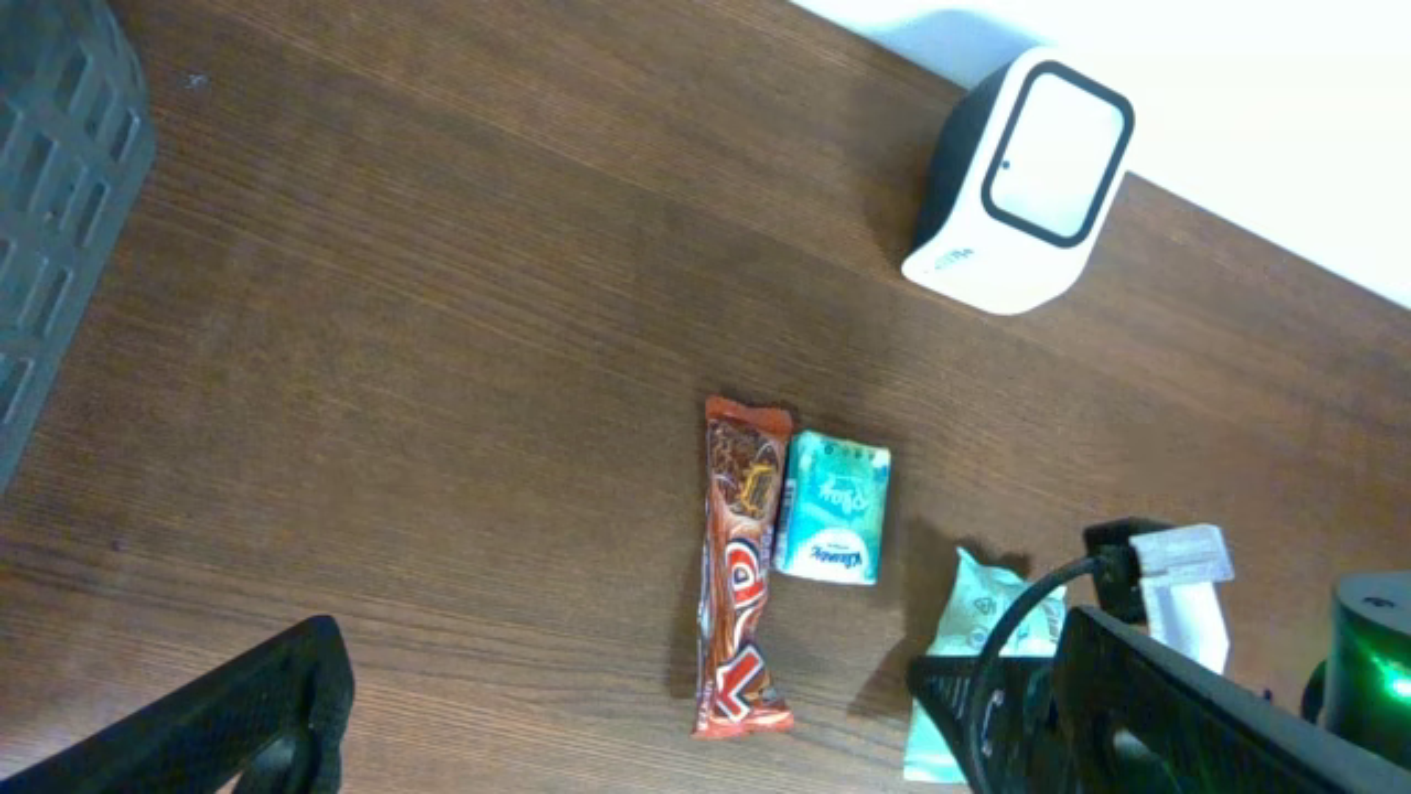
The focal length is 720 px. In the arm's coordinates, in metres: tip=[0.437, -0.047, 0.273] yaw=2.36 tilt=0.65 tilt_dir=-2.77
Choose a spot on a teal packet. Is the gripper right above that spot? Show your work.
Teal packet: at (841, 470)
Spot straight below the gripper: (542, 532)
Gap right in the picture ≈ 0.152 m
Gap up in the picture ≈ 0.033 m
Picture right, in the arm's axes = (cos(yaw), sin(yaw)) = (cos(2.36), sin(2.36)) = (-0.710, 0.704)
Picture up, in the arm's axes = (-sin(yaw), cos(yaw)) = (-0.704, -0.710)
Move = gap right × picture right + gap up × picture up = 0.152 × (-0.710, 0.704) + 0.033 × (-0.704, -0.710) = (-0.131, 0.084) m
New position = tip + move = (0.437, -0.047) + (-0.131, 0.084) = (0.306, 0.037) m
Length of the move = √((-0.131)² + 0.084²) = 0.156 m
Lined up (within 0.02 m)? 0.156 ≥ 0.02, so no
